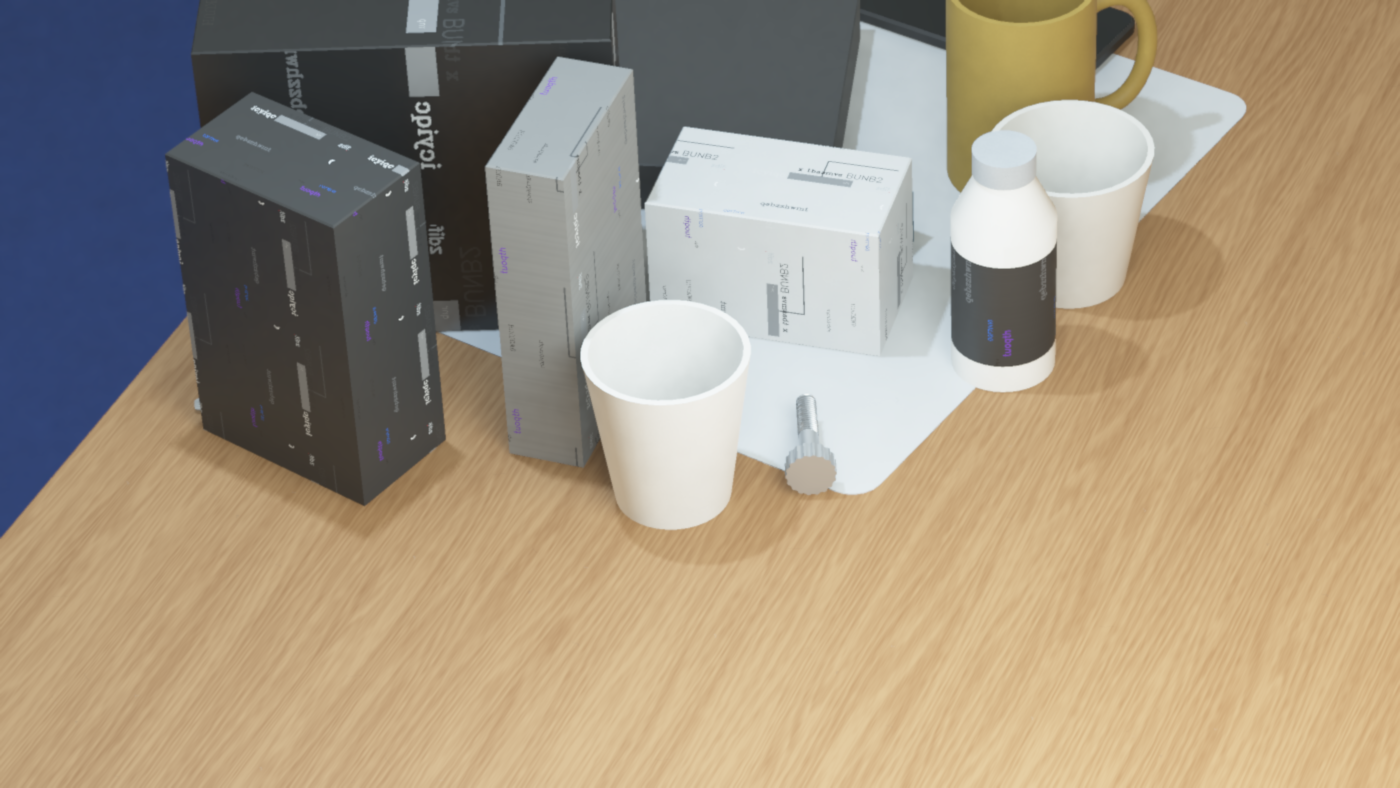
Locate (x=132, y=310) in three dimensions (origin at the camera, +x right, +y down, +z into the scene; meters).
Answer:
(-0.457, -0.067, 3.557)

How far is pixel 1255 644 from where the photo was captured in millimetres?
1962

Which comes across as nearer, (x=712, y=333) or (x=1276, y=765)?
(x=1276, y=765)

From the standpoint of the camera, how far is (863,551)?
6.635 ft

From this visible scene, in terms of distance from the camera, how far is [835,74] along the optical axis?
2273 millimetres

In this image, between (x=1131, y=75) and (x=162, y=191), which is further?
(x=162, y=191)

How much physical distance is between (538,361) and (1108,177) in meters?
0.318

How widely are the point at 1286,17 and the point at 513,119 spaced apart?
486 mm

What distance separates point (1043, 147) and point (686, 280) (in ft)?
0.625

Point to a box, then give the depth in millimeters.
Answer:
(784, 237), 2104 millimeters

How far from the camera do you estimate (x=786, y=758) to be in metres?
1.917

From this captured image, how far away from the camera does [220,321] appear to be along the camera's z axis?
205.2 centimetres

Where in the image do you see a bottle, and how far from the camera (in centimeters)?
(1003, 268), 206.3 centimeters

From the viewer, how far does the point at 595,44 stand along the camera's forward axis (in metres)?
2.056

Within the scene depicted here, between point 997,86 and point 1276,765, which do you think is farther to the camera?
point 997,86

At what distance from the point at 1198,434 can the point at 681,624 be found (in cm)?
27.3

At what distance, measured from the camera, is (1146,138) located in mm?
2136

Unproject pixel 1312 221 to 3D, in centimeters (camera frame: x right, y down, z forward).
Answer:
(30.6, -8.6, 220.7)

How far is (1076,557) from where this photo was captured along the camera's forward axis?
201.3 centimetres
